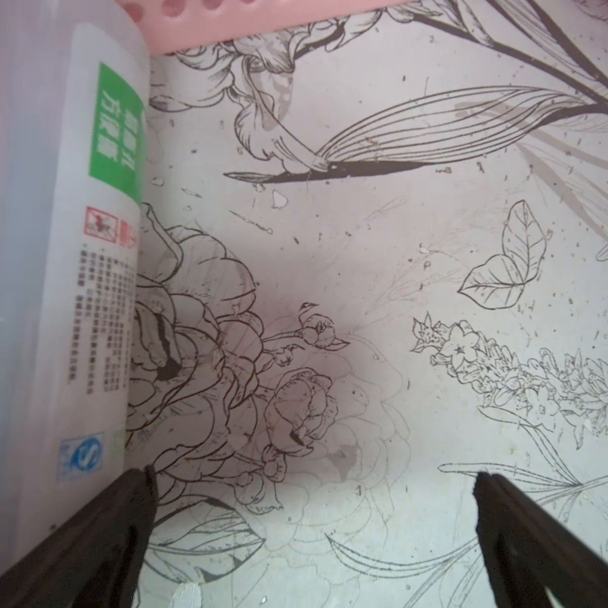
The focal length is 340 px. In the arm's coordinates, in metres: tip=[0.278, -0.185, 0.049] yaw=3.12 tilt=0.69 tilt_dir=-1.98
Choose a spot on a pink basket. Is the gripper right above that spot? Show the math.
Pink basket: pixel (178, 24)
Spot straight below the gripper: (287, 454)
Offset right in the picture ~ -0.047 m
Offset up in the picture ~ 0.153 m
Picture right, in the arm's axes = (cos(yaw), sin(yaw)) = (cos(3.12), sin(3.12)) = (-1.000, 0.022)
Picture up, in the arm's axes = (-sin(yaw), cos(yaw)) = (-0.022, -1.000)
Move = offset right * picture right + offset up * picture up = -0.047 * (-1.000, 0.022) + 0.153 * (-0.022, -1.000) = (0.044, -0.154) m
Target = tip + move = (0.278, -0.185) + (0.044, -0.154) = (0.322, -0.339) m
Length of the move = sqrt(0.044**2 + (-0.154)**2) = 0.160 m
Lined up (within 0.02 m)? 0.160 >= 0.02, so no
